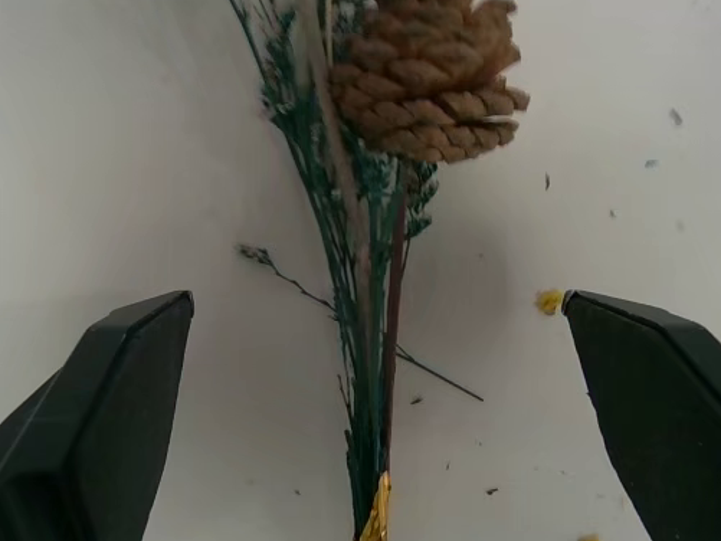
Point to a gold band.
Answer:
(373, 523)

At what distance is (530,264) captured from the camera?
0.13 m

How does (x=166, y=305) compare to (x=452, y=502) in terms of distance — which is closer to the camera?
(x=166, y=305)

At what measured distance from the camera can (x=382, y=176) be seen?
109 millimetres

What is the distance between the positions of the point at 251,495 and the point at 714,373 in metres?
0.09

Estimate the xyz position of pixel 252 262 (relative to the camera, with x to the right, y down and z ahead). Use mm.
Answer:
(-23, -2, 123)

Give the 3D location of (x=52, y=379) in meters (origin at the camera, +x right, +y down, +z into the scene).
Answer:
(-0.040, 0.014, 0.070)

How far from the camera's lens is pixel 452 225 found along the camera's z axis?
0.431 feet

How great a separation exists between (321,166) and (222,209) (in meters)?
0.02

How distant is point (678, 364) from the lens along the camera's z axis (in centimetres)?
7.6

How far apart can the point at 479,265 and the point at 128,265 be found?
7.7 centimetres

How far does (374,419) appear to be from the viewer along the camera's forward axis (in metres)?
0.12

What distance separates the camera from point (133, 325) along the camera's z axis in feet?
0.26

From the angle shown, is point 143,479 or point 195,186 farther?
point 195,186

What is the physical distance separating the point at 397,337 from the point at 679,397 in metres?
0.06

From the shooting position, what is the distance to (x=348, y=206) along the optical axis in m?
0.12

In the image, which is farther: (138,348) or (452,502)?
(452,502)

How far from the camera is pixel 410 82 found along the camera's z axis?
100mm
